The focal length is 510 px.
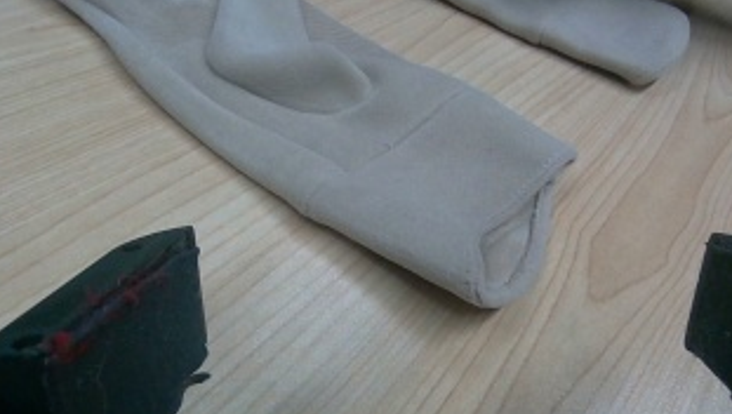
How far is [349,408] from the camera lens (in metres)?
0.116

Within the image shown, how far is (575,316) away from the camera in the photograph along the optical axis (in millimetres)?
138

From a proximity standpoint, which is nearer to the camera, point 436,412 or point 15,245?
point 436,412

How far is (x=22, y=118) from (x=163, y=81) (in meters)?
0.046

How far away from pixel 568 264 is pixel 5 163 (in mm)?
173

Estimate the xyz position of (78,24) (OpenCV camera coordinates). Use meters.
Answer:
(-0.117, -0.074, 0.219)

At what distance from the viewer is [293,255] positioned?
0.477 feet

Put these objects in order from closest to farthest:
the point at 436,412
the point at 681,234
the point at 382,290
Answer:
the point at 436,412, the point at 382,290, the point at 681,234

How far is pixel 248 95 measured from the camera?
19.5 cm

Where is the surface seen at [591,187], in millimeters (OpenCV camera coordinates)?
(81, -7, 178)

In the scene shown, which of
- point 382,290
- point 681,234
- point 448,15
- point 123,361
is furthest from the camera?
point 448,15

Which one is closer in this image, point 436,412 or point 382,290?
point 436,412

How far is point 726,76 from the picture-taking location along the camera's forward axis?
0.801ft

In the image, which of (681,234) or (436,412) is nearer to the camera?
(436,412)

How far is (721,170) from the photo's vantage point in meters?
0.191

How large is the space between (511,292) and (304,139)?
8.7 centimetres

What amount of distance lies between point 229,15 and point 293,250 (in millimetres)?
110

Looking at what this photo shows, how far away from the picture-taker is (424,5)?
26.2cm

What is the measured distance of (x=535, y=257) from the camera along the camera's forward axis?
151 millimetres

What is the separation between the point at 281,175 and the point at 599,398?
11.1cm

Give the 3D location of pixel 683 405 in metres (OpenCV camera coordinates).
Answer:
(0.081, 0.051, 0.122)

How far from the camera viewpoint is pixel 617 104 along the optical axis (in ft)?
0.712

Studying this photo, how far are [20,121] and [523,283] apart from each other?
6.64 inches
